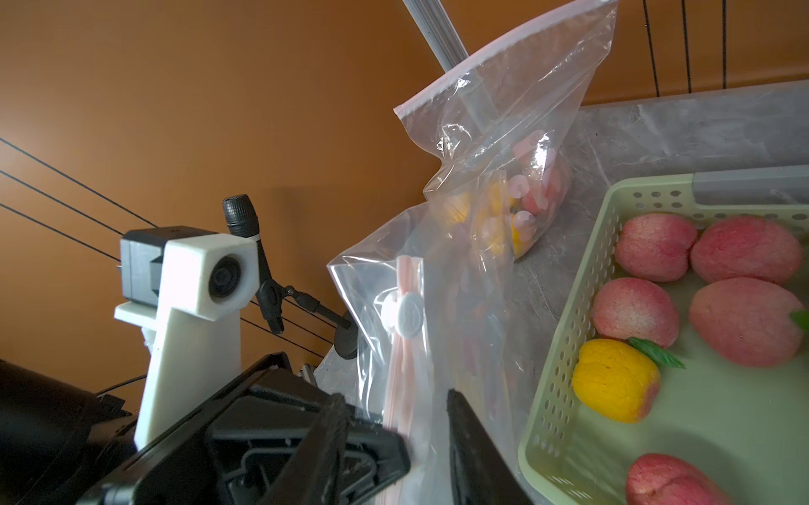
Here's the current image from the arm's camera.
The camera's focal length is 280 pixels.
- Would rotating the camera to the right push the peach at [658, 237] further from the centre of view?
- no
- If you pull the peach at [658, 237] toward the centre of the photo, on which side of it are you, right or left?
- left
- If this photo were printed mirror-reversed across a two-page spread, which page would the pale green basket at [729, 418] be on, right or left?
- left
